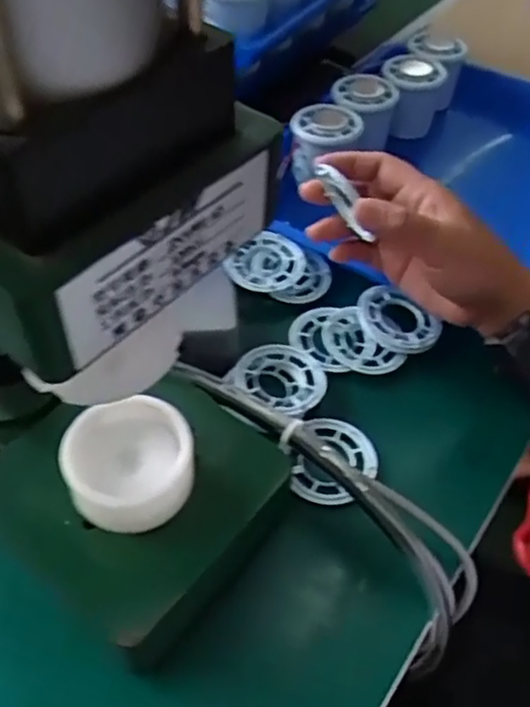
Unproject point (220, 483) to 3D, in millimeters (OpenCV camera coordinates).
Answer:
(-23, 67, 341)

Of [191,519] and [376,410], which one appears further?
[376,410]

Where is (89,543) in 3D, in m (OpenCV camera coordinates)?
(-0.084, 0.091, 0.316)

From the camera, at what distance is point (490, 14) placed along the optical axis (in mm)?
900

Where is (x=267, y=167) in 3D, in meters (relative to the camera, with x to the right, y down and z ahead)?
(0.001, -0.054, 0.193)

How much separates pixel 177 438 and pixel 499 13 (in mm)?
817

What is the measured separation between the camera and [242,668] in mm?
365

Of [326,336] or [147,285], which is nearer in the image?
[147,285]

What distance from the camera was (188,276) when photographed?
18.9cm

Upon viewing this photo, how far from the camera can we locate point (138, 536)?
32.1cm

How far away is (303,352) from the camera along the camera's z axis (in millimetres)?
446

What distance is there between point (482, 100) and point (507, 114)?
2.9 centimetres

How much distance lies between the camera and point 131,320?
0.178 meters

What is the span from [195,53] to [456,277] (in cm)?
26.0

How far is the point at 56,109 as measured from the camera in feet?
0.462

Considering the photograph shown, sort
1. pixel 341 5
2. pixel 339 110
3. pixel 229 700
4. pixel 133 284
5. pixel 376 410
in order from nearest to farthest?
1. pixel 133 284
2. pixel 229 700
3. pixel 376 410
4. pixel 339 110
5. pixel 341 5

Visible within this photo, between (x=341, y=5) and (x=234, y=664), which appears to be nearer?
(x=234, y=664)

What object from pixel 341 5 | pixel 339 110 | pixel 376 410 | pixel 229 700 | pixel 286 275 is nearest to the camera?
pixel 229 700

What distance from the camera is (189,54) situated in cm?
16.7

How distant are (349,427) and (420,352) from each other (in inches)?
3.16

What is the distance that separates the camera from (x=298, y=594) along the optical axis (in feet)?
1.232

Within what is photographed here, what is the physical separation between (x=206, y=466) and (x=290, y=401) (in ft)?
0.290
